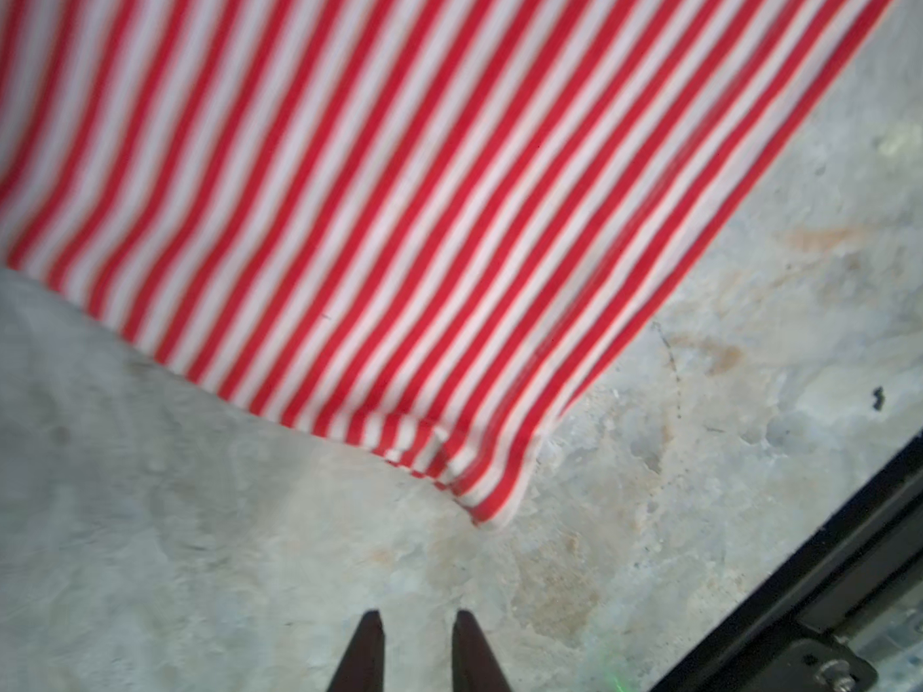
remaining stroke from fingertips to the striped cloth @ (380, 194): 6.0cm
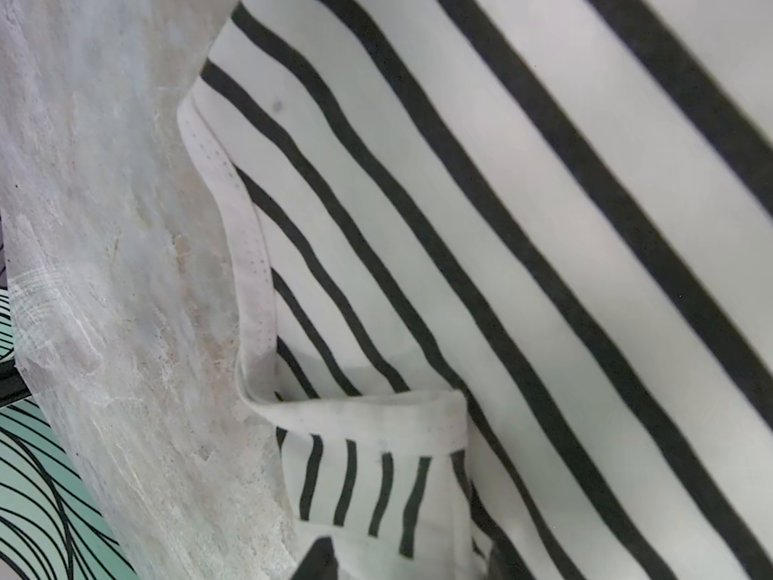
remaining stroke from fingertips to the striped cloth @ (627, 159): 1.6cm
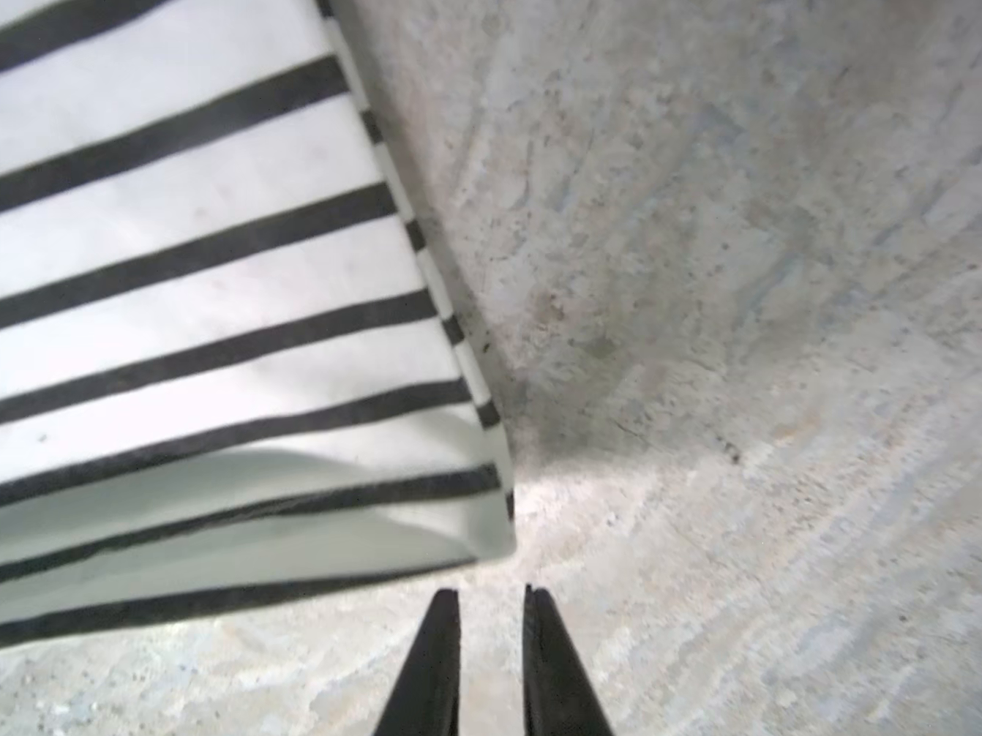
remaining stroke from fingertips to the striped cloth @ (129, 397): 2.1cm
